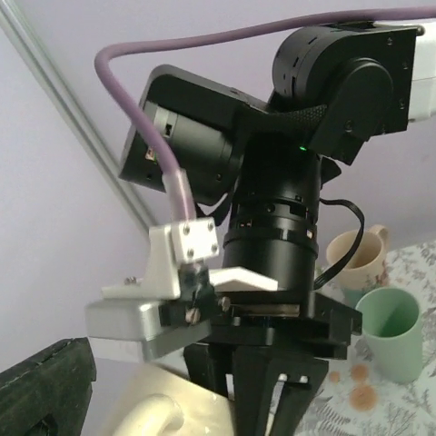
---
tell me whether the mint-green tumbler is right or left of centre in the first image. Right
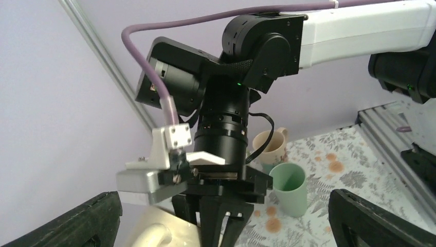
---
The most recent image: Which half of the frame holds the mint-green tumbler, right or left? Right
